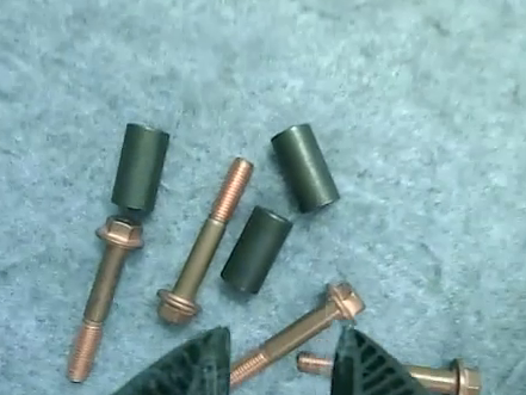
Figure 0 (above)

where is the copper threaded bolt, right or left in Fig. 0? left
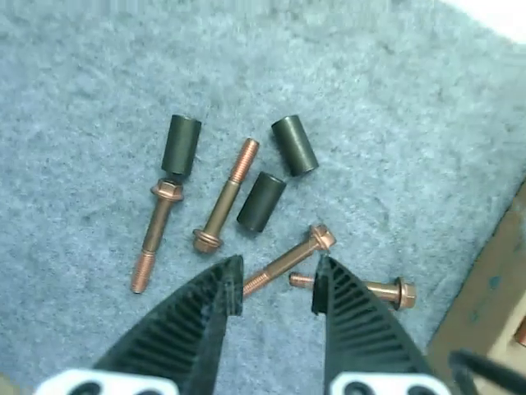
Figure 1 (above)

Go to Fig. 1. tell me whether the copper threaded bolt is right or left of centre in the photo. left
